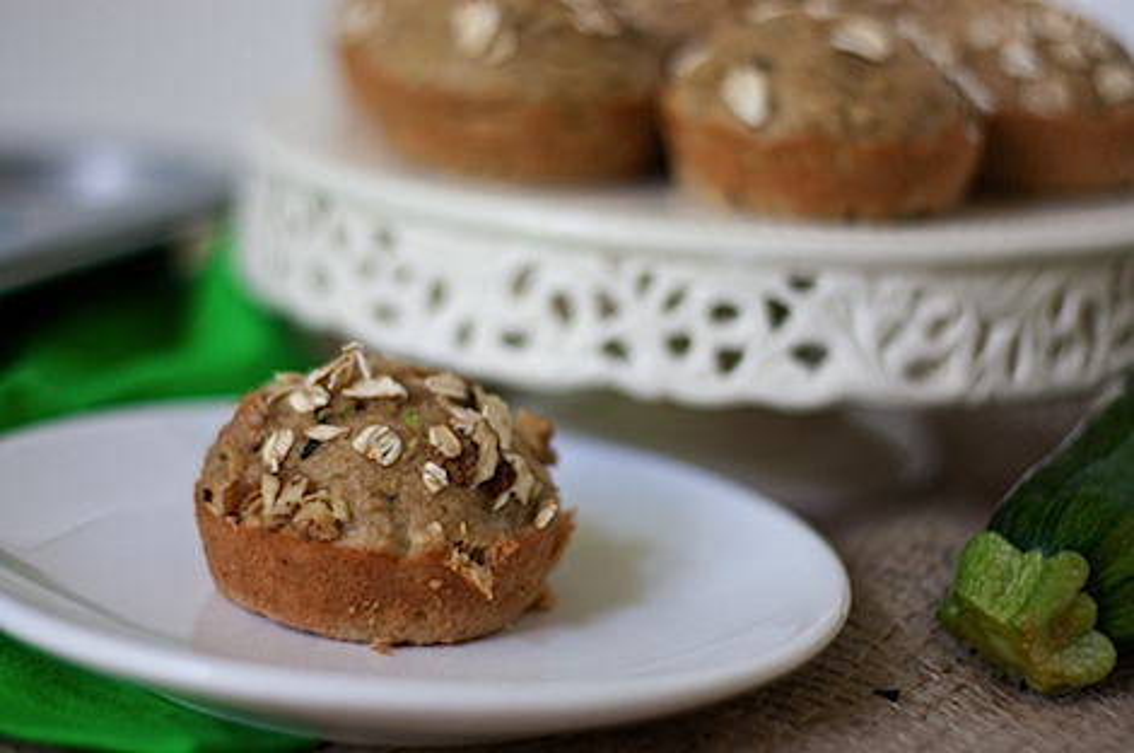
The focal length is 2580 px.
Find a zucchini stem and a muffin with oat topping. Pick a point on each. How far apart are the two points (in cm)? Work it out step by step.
Zucchini stem: at (1029, 614), depth ≈ 46.3 cm
Muffin with oat topping: at (380, 505), depth ≈ 46.0 cm
Gap across the image ≈ 11.8 cm
Depth gap = 46.3 - 46.0 = 0.3 cm
Total distance = √(gap across the image² + depth gap²) = √(11.8² + 0.3²) = 11.8 cm
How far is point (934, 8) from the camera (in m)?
0.613
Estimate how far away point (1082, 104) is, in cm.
58.1
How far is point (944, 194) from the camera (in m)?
0.567
